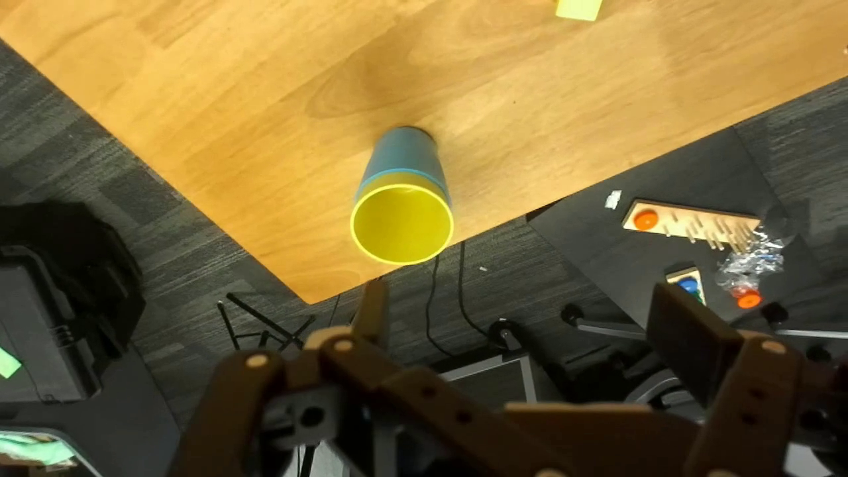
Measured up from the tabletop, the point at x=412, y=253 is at 9.9 cm.
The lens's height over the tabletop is 38.4 cm.
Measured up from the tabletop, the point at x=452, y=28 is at 0.0 cm.
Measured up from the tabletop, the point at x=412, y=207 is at 6.0 cm.
